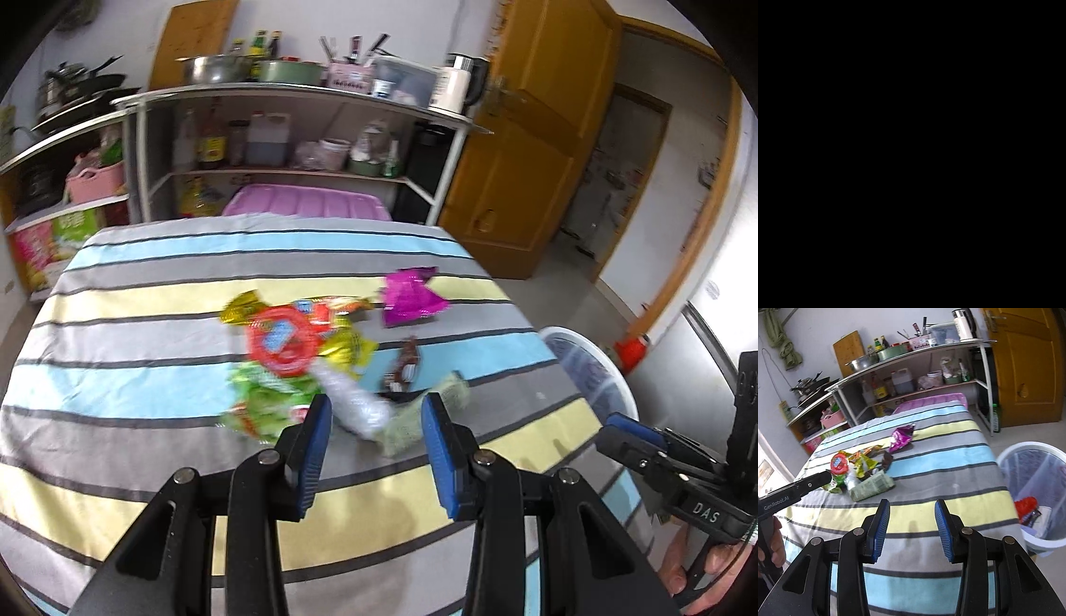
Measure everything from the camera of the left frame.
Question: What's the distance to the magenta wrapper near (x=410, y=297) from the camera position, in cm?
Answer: 27.2 centimeters

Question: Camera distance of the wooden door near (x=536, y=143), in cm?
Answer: 96.2 centimeters

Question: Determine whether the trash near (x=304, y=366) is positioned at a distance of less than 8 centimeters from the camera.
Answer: no

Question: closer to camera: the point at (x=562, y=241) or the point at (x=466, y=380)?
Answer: the point at (x=466, y=380)

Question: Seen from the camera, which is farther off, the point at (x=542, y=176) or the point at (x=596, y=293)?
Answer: the point at (x=596, y=293)

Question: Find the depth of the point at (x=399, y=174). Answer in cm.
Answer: 117.3 centimeters

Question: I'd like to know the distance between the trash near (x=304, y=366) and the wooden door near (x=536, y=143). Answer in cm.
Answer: 137.6 centimeters

